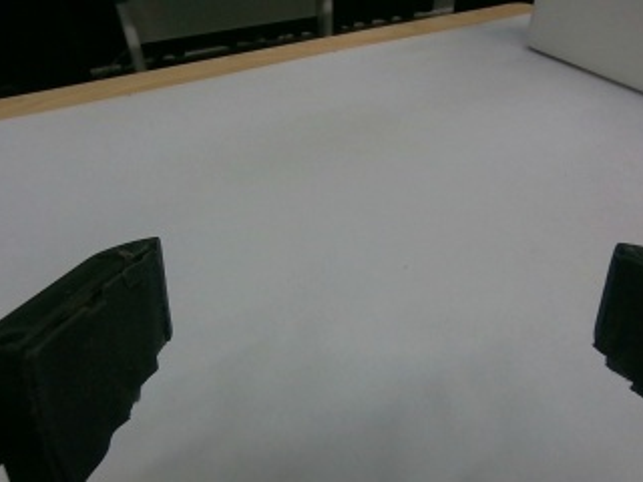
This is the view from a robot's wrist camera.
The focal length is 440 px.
Given the spot at x=551, y=448 and the spot at x=81, y=396, return the one farther from the camera.
1. the spot at x=81, y=396
2. the spot at x=551, y=448
Answer: 2
Work out how far the spot at x=481, y=83 is from the camera's viewpoint.
1. 0.382 metres
2. 0.864 metres
3. 0.574 metres
Answer: 1
Depth estimate for the spot at x=336, y=248, please.
1. 0.115 metres
2. 0.323 metres
3. 0.229 metres
4. 0.162 metres
Answer: 3
distance from camera to the spot at x=308, y=179?
1. 0.275 metres
2. 0.564 metres
Answer: 1
